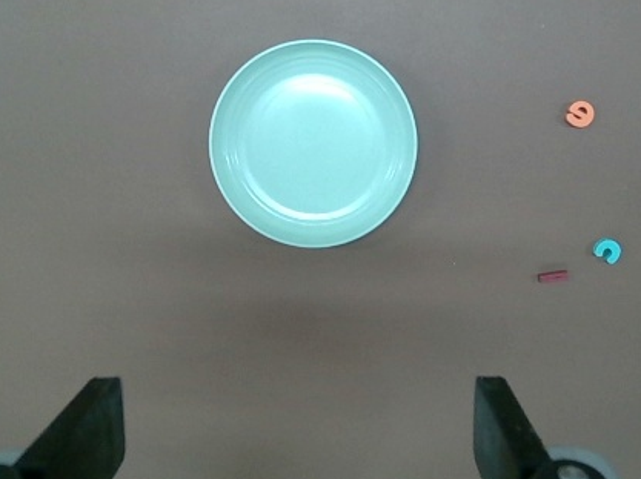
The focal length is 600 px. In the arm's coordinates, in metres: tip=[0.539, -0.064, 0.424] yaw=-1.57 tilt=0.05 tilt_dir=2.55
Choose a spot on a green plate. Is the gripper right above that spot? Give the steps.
Green plate: pixel (312, 143)
Going straight down, the gripper lands at: (340, 172)
Offset right in the picture: about -0.027 m
Offset up in the picture: about 0.028 m
Picture right, in the arm's axes = (cos(yaw), sin(yaw)) = (cos(-1.57), sin(-1.57)) = (0.001, -1.000)
Picture up, in the arm's axes = (-sin(yaw), cos(yaw)) = (1.000, 0.001)
Move = offset right * picture right + offset up * picture up = -0.027 * (0.001, -1.000) + 0.028 * (1.000, 0.001) = (0.028, 0.027) m
Goal = tip + move = (0.539, -0.064) + (0.028, 0.027) = (0.567, -0.037) m
Length of the move = sqrt(0.028^2 + 0.027^2) = 0.039 m
Lined up (within 0.02 m)? 0.039 >= 0.02, so no
